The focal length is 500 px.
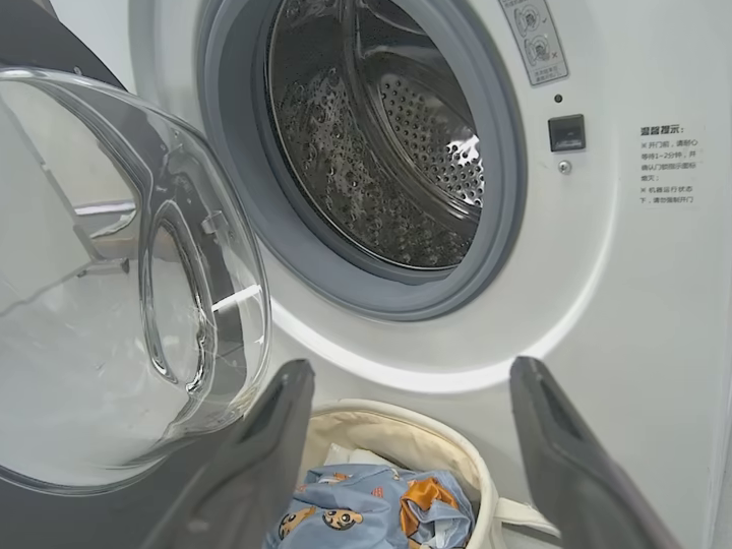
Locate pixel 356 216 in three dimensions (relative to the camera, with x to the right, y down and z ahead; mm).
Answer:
(-11, -69, 603)

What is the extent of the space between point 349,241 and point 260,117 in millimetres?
159

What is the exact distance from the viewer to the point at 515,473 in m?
0.48

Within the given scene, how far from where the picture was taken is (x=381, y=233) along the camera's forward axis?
1.963 feet

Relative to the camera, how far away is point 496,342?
425 mm

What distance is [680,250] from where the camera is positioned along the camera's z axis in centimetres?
27.8

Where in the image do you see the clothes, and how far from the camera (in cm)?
(352,537), 39.9 cm

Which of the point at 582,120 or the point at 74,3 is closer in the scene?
the point at 582,120

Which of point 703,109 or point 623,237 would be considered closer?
point 703,109

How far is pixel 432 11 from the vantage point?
31.3 cm

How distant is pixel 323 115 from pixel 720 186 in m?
0.48

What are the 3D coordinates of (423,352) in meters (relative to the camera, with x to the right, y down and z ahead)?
(0.057, 0.077, 0.493)

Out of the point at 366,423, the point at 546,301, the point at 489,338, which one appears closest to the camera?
the point at 546,301

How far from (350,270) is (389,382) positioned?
0.13 meters

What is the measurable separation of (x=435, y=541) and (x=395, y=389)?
170 mm

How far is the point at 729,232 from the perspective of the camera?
25.8 cm

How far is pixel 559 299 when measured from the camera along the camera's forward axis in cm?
35.9

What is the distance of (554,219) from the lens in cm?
33.7
